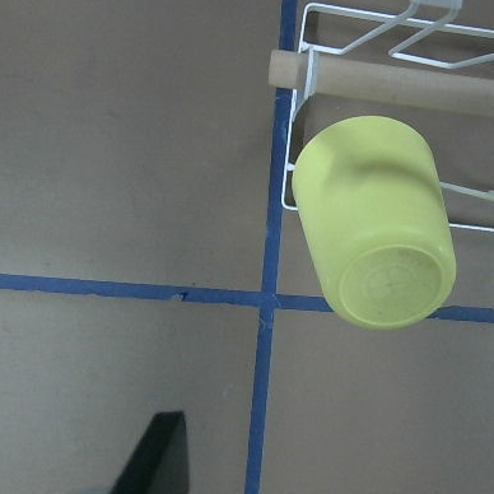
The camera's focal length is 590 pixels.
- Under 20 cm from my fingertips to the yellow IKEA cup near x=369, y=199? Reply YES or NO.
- YES.
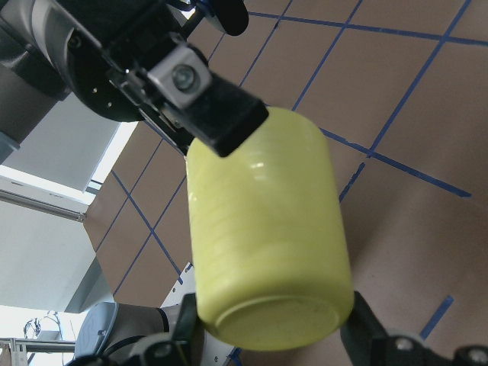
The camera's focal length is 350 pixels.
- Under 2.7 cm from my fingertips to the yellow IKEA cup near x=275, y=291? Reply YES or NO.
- NO.
